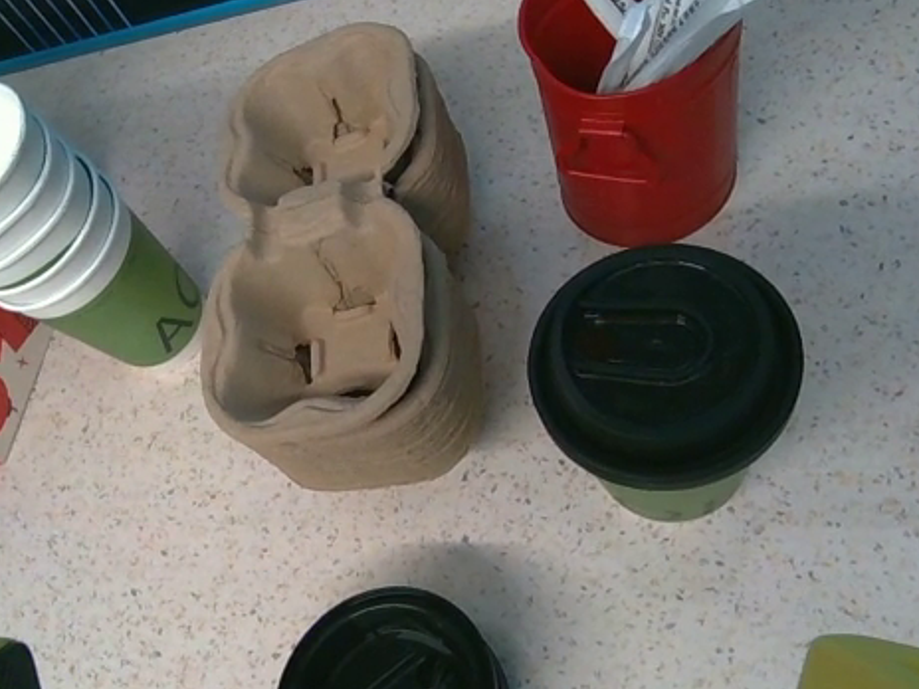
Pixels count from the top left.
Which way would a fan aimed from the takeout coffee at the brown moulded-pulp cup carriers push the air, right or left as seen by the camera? left
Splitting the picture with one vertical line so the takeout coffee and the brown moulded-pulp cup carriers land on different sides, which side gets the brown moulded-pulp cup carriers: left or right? left
